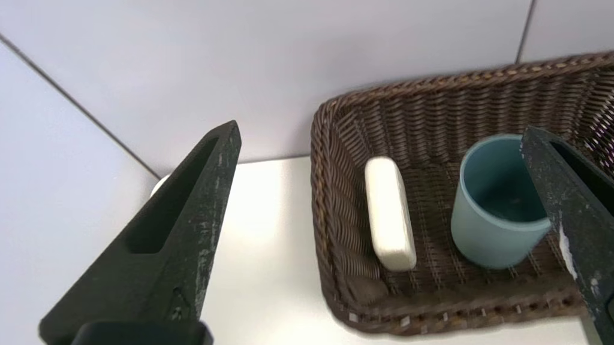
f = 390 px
Jaw opening for the white block seen at 389,215?
about 32 millimetres
How do the white block seen at 389,215 and the blue-grey cup seen at 497,236 compare, which is closer to the camera?
the blue-grey cup
How long is the white block seen at 389,215 please?
about 96 millimetres
